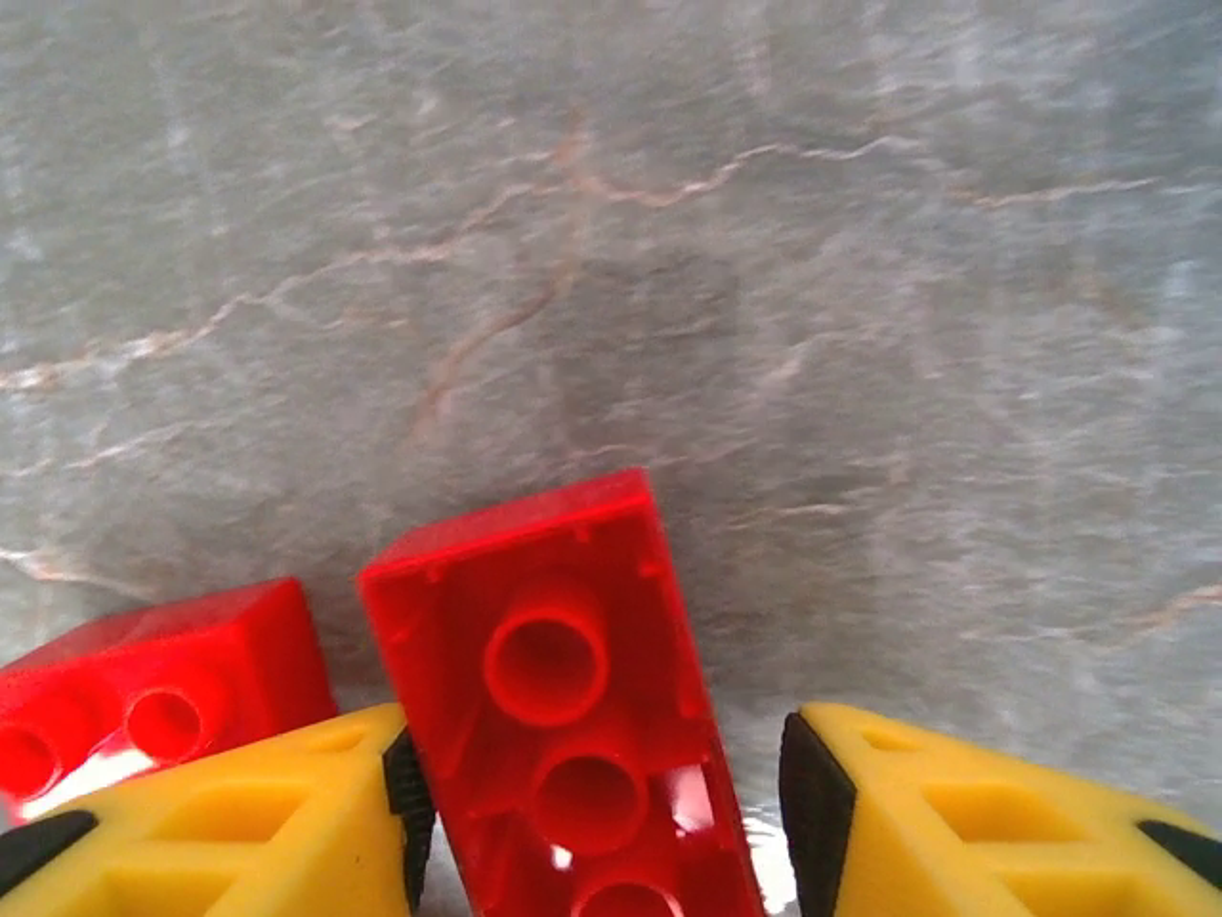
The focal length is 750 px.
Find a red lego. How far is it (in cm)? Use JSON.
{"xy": [621, 830], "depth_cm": 8.2}
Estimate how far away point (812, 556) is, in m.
0.100
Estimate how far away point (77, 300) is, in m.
0.097
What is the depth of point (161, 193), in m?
0.094
